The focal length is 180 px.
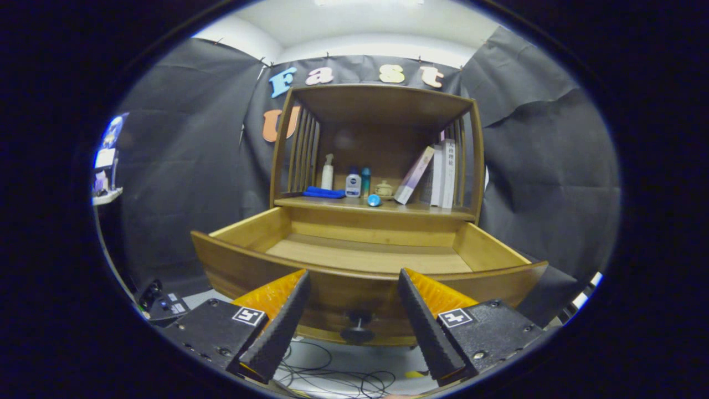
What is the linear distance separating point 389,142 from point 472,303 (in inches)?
30.24

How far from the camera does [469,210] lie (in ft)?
1.440

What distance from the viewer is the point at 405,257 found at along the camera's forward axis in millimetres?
429

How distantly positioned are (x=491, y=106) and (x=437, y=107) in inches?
32.29

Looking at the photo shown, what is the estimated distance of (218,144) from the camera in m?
0.829

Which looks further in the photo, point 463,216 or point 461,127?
point 461,127

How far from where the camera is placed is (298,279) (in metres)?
0.122

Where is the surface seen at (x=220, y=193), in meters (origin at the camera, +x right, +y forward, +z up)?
(-0.878, 0.906, 0.101)

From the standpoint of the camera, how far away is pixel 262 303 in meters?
0.082

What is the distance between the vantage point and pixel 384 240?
1.685 feet

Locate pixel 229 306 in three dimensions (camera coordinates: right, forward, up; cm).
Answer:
(-7.0, 6.4, -6.2)

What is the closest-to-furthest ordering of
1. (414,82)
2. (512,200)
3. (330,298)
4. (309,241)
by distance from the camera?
(330,298) < (309,241) < (512,200) < (414,82)

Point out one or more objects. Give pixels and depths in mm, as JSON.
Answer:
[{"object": "small tan pot", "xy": [383, 188], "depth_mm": 682}, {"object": "drawer", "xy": [365, 261], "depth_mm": 401}, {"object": "white spray bottle", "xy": [328, 173], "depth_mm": 721}]

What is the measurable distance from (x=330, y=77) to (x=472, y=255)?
1592mm

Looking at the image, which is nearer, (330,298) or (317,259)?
(330,298)

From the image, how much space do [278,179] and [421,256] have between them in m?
0.446

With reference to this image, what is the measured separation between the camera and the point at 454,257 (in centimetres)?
42.0

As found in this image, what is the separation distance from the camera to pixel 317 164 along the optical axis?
2.526 feet
